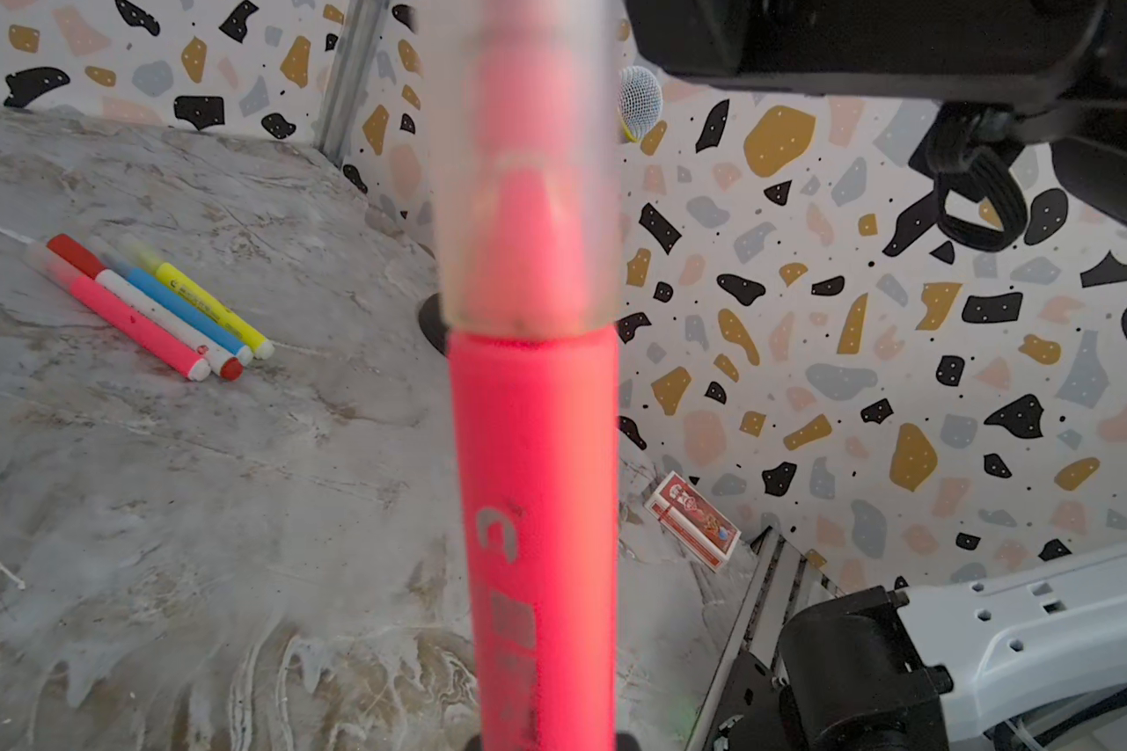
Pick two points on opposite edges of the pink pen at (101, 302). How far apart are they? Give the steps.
Real size ~ 14.5 cm
Opposite edges: (26, 250), (208, 376)
Size in pixels = sqrt((208 - 26)**2 + (376 - 250)**2) = 221 px
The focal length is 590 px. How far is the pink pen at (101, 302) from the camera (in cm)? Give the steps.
Distance from the camera = focal length * real size / size in pixels = 590 * 14.5 / 221 = 38.7 cm
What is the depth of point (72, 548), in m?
0.29
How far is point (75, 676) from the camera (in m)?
0.25
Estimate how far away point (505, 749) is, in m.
0.06
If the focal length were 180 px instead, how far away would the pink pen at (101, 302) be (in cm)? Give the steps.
Distance from the camera = focal length * real size / size in pixels = 180 * 14.5 / 221 = 11.8 cm
